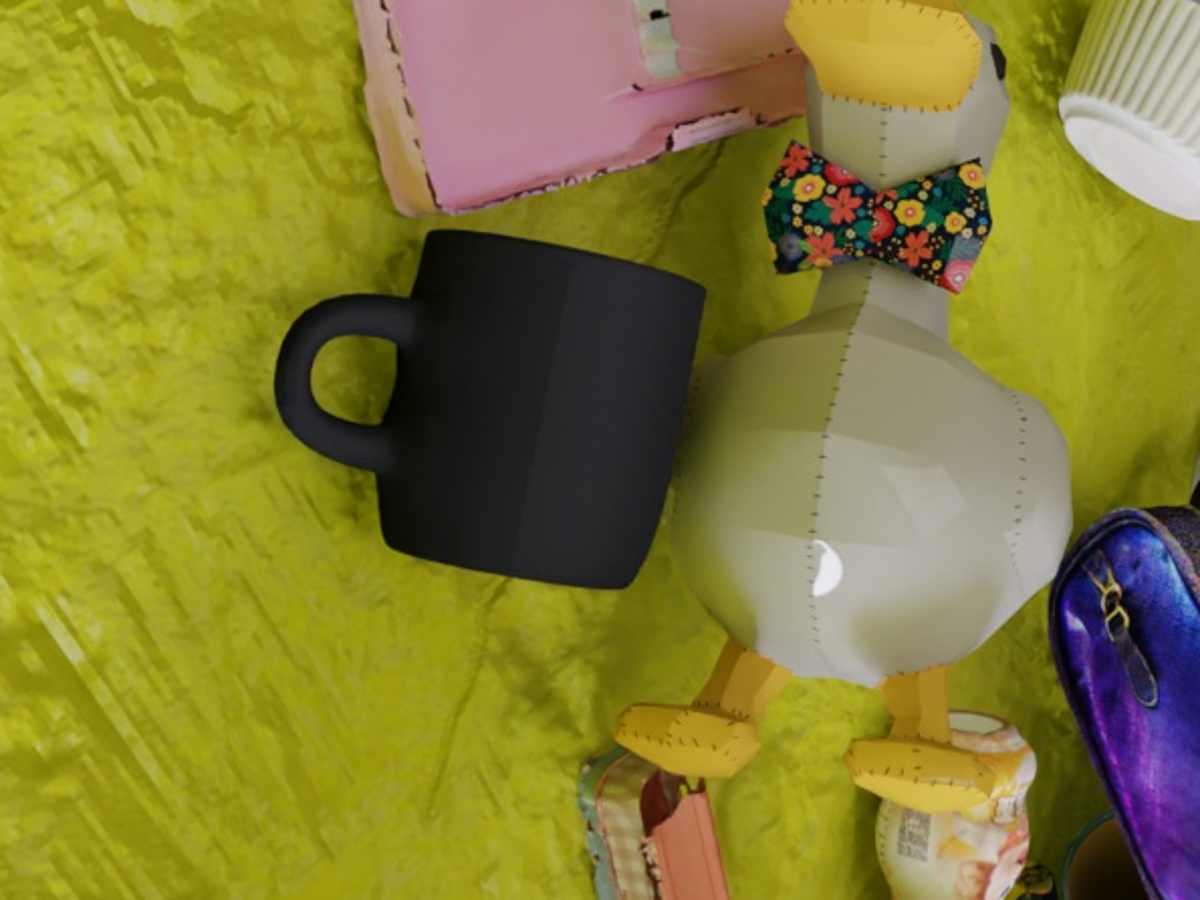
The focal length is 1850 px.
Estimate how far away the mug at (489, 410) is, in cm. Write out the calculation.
Opposite edges: (277, 361), (680, 440)
Physical span ≈ 12.1 cm
Span in pixels = √((680 - 277)² + (440 - 361)²) = 411 px
Distance from the camera = focal length × physical span / span in pixels = 1850 × 12.1 / 411 = 54.5 cm
